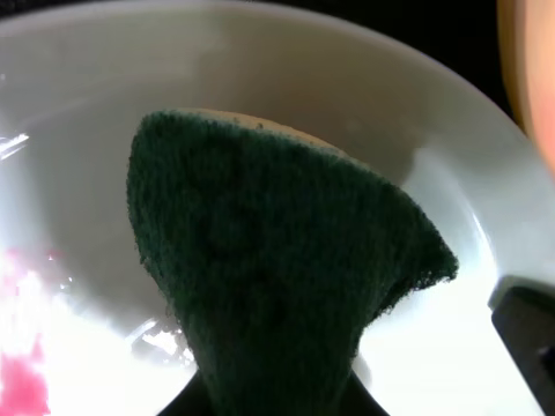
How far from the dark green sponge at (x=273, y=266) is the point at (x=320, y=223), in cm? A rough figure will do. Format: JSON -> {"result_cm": 1}
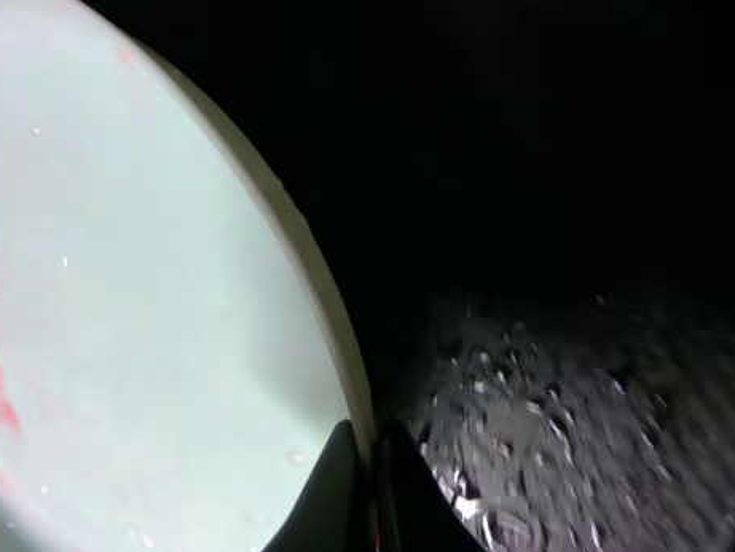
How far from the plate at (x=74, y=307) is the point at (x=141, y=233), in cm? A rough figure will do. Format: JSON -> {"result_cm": 3}
